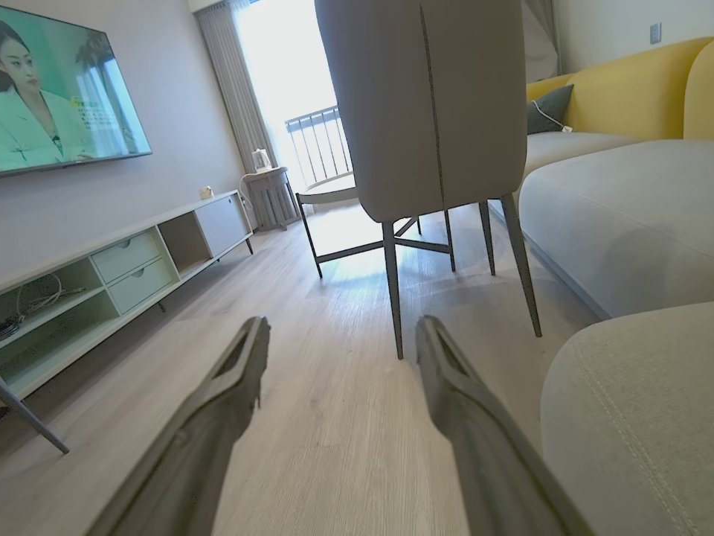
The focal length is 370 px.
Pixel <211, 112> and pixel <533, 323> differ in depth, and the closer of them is pixel <533, 323>.
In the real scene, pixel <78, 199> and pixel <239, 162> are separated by 191 cm, point to point.
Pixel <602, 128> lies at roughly 174 cm from the camera.
